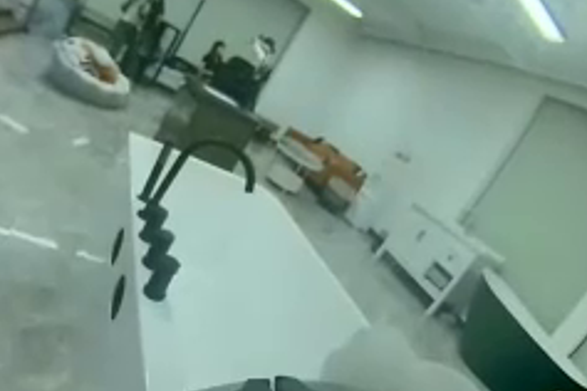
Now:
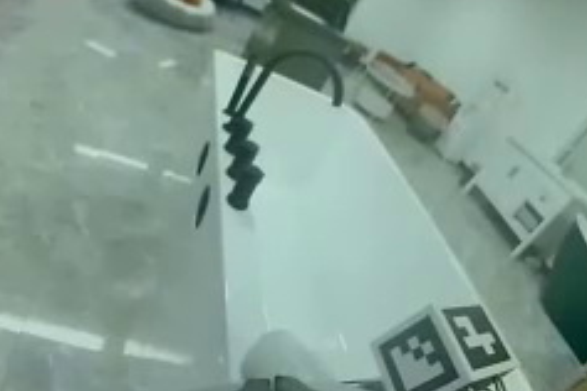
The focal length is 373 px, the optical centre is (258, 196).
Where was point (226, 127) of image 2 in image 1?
[141, 214]
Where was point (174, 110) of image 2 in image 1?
[87, 189]
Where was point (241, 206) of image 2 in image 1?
[158, 297]
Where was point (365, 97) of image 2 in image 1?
[276, 173]
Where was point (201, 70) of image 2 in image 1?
[115, 148]
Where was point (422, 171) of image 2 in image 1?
[333, 243]
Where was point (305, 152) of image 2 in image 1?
[221, 235]
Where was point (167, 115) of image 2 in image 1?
[79, 195]
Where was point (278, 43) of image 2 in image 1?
[192, 124]
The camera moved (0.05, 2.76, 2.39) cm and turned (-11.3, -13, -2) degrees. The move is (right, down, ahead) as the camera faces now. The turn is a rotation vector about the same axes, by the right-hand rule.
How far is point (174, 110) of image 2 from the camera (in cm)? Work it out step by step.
Same point in image 1: (87, 189)
Lens distortion: too large to triangulate
Estimated depth ≈ 212.7 cm
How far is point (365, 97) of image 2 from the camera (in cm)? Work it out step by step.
Same point in image 1: (276, 173)
Lens distortion: small
With the camera's turn undone = (276, 173) rotated by (11.3, 13, 2) degrees = (368, 97)
Disparity in x = 368 − 365 = 3 px, too small to triangulate
Estimated depth ≈ 415.7 cm
